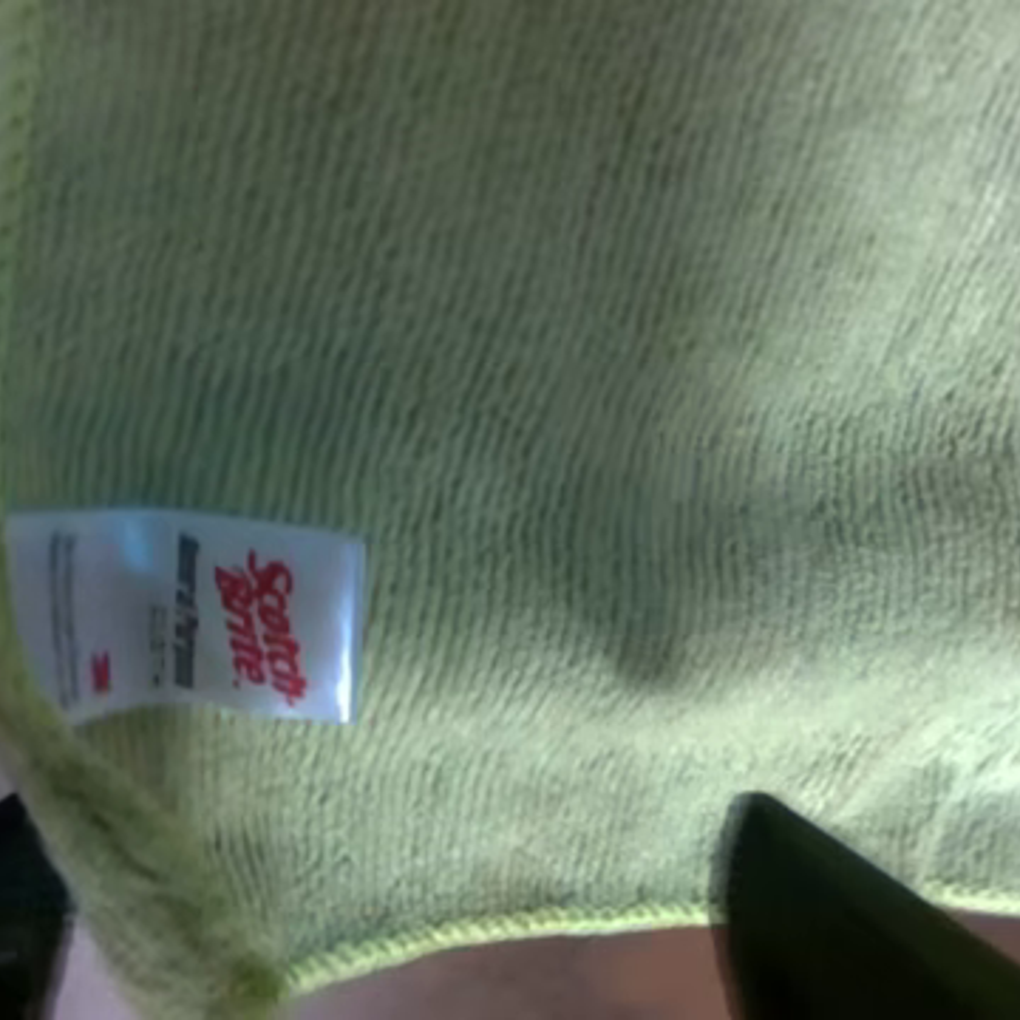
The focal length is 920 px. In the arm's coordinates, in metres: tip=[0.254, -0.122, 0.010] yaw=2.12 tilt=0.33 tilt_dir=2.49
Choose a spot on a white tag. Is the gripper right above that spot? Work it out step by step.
White tag: pixel (182, 607)
Spot straight below the gripper: (333, 738)
Gap right in the picture: about -0.017 m
Gap up in the picture: about 0.021 m
Picture right, in the arm's axes = (cos(yaw), sin(yaw)) = (cos(2.12), sin(2.12)) = (-0.522, 0.853)
Picture up, in the arm's axes = (-sin(yaw), cos(yaw)) = (-0.853, -0.522)
Move = gap right * picture right + gap up * picture up = -0.017 * (-0.522, 0.853) + 0.021 * (-0.853, -0.522) = (-0.009, -0.025) m
Goal = tip + move = (0.254, -0.122) + (-0.009, -0.025) = (0.245, -0.147) m
Length of the move = sqrt((-0.009)^2 + (-0.025)^2) = 0.027 m
Lined up (within 0.02 m)? 0.027 >= 0.02, so no
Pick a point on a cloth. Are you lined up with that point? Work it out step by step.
Cloth: pixel (729, 313)
Spot straight below the gripper: (333, 738)
Gap right in the picture: about 0.049 m
Gap up in the picture: about 0.050 m
Picture right, in the arm's axes = (cos(yaw), sin(yaw)) = (cos(2.12), sin(2.12)) = (-0.522, 0.853)
Picture up, in the arm's axes = (-sin(yaw), cos(yaw)) = (-0.853, -0.522)
Move = gap right * picture right + gap up * picture up = 0.049 * (-0.522, 0.853) + 0.050 * (-0.853, -0.522) = (-0.068, 0.016) m
Goal = tip + move = (0.254, -0.122) + (-0.068, 0.016) = (0.186, -0.106) m
Length of the move = sqrt((-0.068)^2 + 0.016^2) = 0.070 m
Lined up (within 0.02 m)? 0.070 >= 0.02, so no
